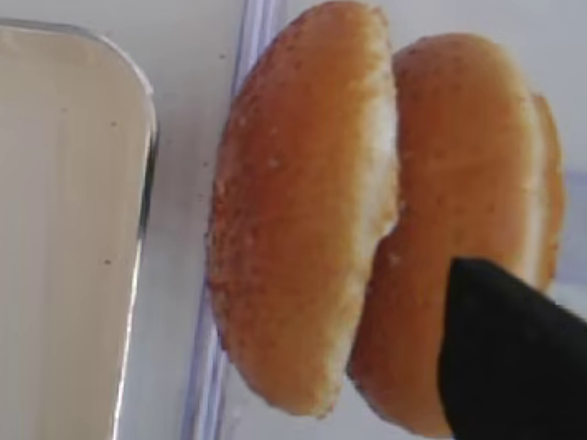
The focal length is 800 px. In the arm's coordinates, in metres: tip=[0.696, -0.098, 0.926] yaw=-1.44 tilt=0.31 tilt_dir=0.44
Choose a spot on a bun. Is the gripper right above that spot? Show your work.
Bun: at (305, 188)
Where the gripper would land: (210, 247)
Gap right in the picture ≈ 0.019 m
Gap up in the picture ≈ 0.016 m
Picture right, in the arm's axes = (cos(yaw), sin(yaw)) = (cos(-1.44), sin(-1.44)) = (0.130, -0.991)
Picture up, in the arm's axes = (-sin(yaw), cos(yaw)) = (0.991, 0.130)
Move = gap right × picture right + gap up × picture up = 0.019 × (0.130, -0.991) + 0.016 × (0.991, 0.130) = (0.018, -0.017) m
New position = tip + move = (0.696, -0.098) + (0.018, -0.017) = (0.714, -0.115) m
Distance to move = √(0.018² + (-0.017)²) = 0.025 m
Lined up (within 0.02 m)? 0.025 ≥ 0.02, so no
